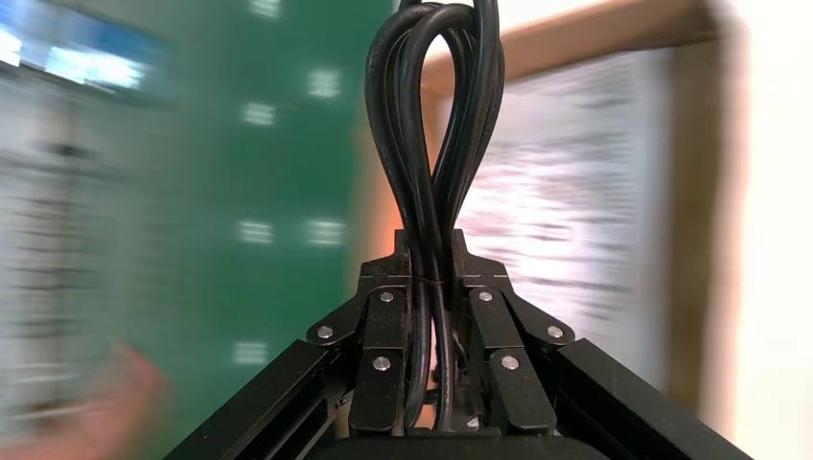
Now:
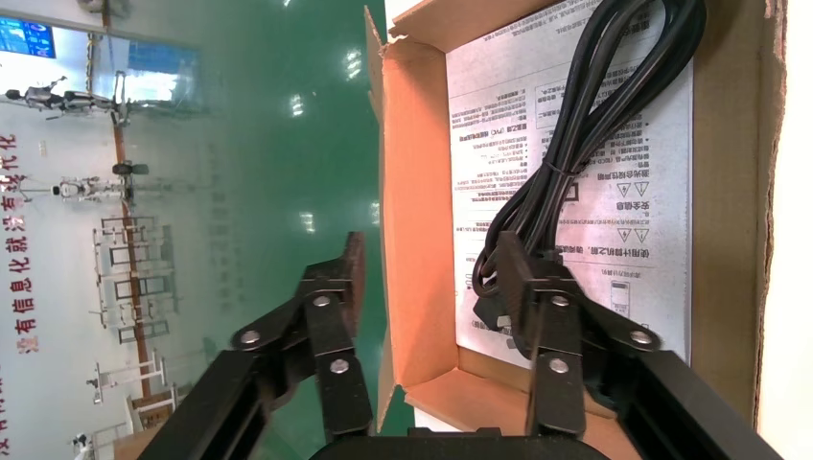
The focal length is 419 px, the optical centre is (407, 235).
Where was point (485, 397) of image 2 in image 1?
hidden
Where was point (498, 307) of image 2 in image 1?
hidden
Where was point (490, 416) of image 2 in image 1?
hidden
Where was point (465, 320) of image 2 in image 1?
hidden
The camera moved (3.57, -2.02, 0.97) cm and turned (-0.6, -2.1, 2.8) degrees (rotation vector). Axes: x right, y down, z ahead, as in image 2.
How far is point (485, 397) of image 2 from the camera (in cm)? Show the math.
Match in image 1: hidden, so can't triangulate
Depth by eye ≈ 27.5 cm
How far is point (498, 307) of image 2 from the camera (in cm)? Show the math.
Match in image 1: hidden, so can't triangulate
Depth by eye ≈ 26.8 cm
